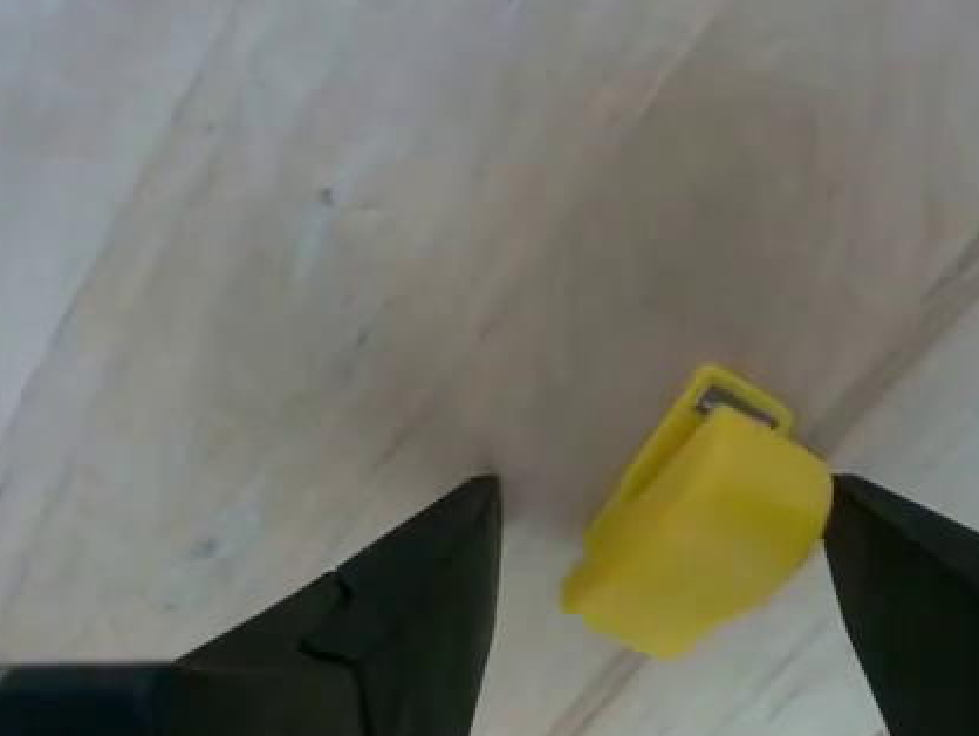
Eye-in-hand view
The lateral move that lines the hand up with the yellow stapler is 0.4 cm right.
